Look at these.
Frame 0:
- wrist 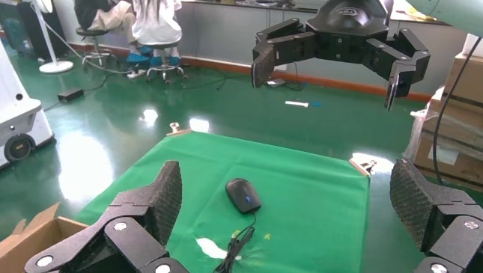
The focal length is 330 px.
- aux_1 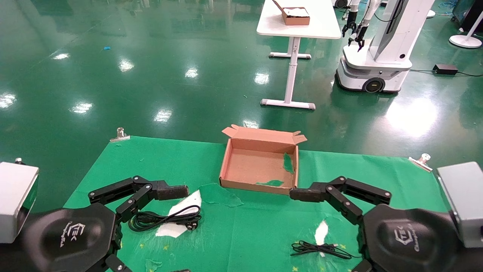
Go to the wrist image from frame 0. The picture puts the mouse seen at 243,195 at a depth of 0.71 metres.
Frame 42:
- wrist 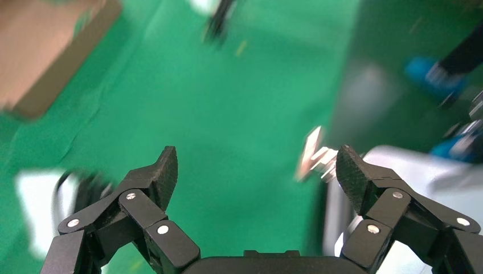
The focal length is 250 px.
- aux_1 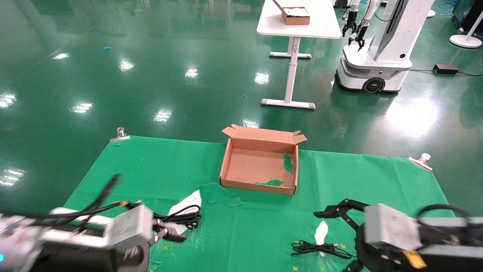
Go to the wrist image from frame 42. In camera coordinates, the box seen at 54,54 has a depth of 0.34 metres.
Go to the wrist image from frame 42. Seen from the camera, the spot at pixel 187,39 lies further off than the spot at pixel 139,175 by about 0.25 metres.
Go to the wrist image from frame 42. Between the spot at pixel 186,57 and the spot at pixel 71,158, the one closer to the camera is the spot at pixel 71,158.
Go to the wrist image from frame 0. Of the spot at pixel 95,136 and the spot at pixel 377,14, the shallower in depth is the spot at pixel 377,14.
